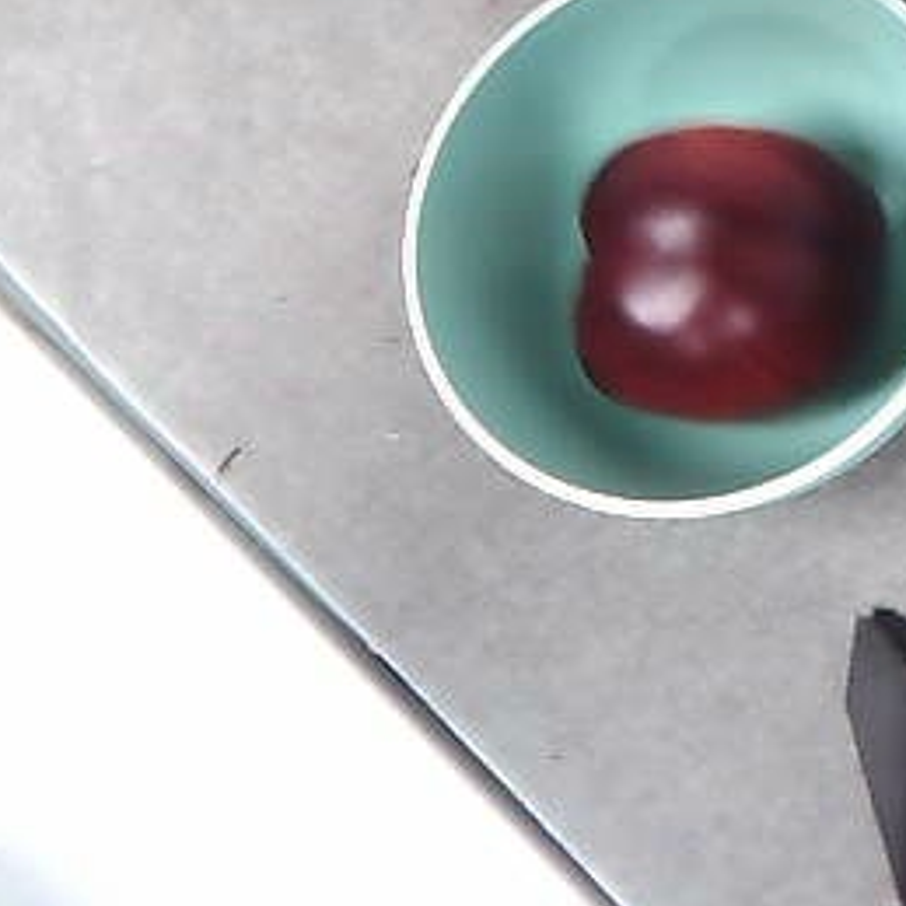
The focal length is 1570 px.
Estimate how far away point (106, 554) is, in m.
0.425
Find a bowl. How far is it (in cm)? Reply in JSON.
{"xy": [736, 19], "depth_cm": 34.4}
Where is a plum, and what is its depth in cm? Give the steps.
Location: (725, 274)
Edges: (731, 127), (731, 421)
Apparent span = 421 - 127 = 294 px
Real span ~ 6.0 cm
Depth = focal length * real span / apparent span = 1570 * 6.0 / 294 = 32.0 cm
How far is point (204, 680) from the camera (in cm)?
40.0
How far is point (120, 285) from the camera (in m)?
0.452
